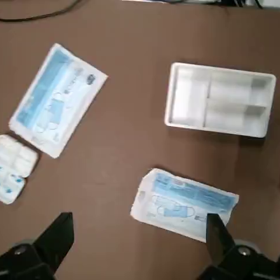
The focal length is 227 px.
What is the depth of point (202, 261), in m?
0.590
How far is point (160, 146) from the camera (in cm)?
56.4
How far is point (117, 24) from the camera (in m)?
0.538
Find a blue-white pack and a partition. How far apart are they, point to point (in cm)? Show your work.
Blue-white pack: at (183, 203), depth ≈ 56.0 cm
Partition: at (219, 101), depth ≈ 54.5 cm
Difference in the image plane ≈ 26.5 cm
Depth difference = 56.0 − 54.5 = 1.5 cm
Distance = √(difference in the image plane² + depth difference²) = √(26.5² + 1.5²) = 26.5 cm
